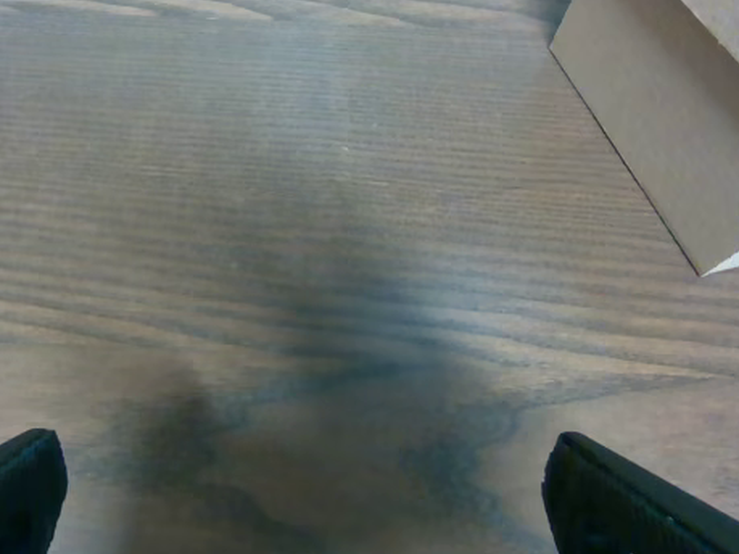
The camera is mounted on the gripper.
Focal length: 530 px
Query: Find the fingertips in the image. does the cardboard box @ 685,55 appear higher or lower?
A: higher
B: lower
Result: A
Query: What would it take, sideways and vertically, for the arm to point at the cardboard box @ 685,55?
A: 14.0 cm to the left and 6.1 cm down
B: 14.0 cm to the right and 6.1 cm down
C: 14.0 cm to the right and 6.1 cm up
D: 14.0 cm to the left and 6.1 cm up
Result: C
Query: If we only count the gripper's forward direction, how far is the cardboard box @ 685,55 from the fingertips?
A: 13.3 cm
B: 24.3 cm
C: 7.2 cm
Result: A
